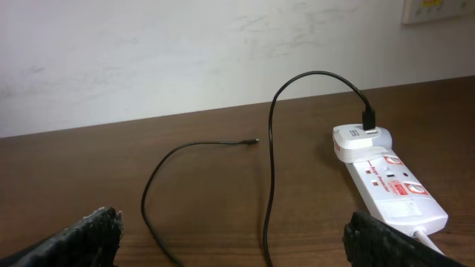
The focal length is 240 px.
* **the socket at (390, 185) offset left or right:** 18.3 cm right
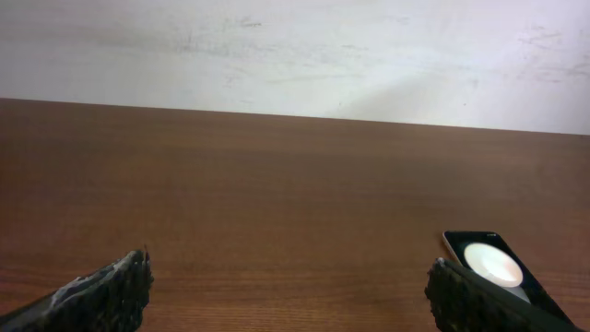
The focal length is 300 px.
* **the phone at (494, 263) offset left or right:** 21.4 cm right
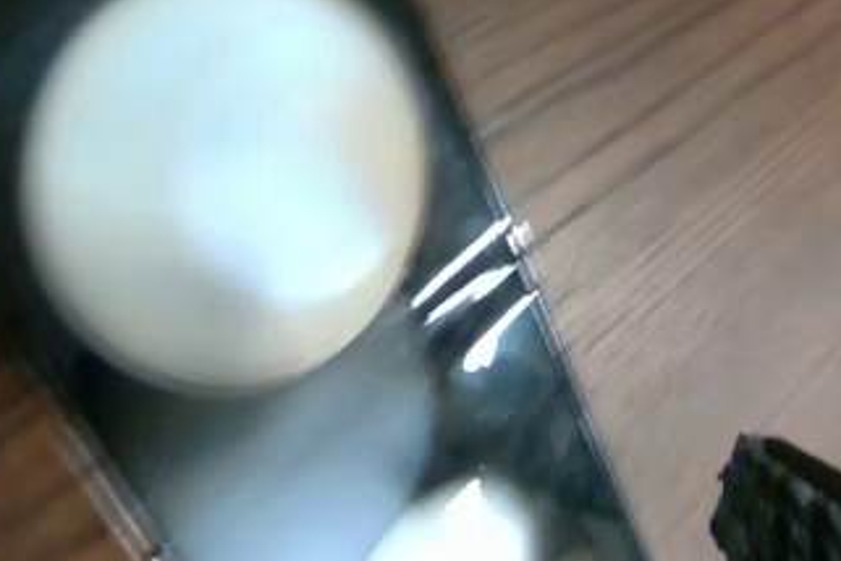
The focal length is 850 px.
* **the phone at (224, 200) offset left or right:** 1.5 cm left
